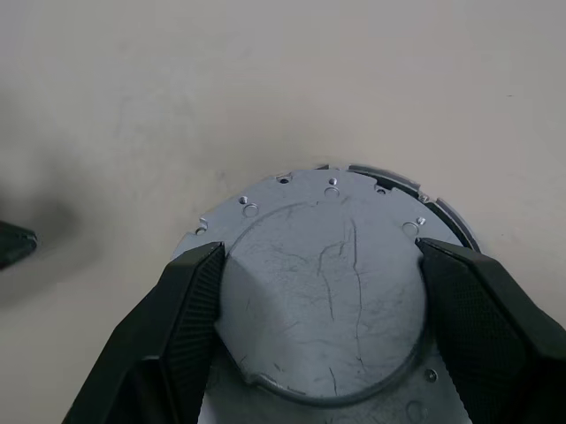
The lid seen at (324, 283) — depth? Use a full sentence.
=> Seen from the camera, the lid seen at (324, 283) lies at a depth of 90 mm.
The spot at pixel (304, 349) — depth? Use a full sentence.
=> Seen from the camera, the spot at pixel (304, 349) lies at a depth of 81 mm.
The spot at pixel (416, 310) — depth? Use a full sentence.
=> Seen from the camera, the spot at pixel (416, 310) lies at a depth of 86 mm.
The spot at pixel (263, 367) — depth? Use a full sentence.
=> Seen from the camera, the spot at pixel (263, 367) lies at a depth of 80 mm.
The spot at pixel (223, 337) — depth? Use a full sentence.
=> Seen from the camera, the spot at pixel (223, 337) lies at a depth of 85 mm.
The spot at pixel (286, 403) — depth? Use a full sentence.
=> Seen from the camera, the spot at pixel (286, 403) lies at a depth of 77 mm.
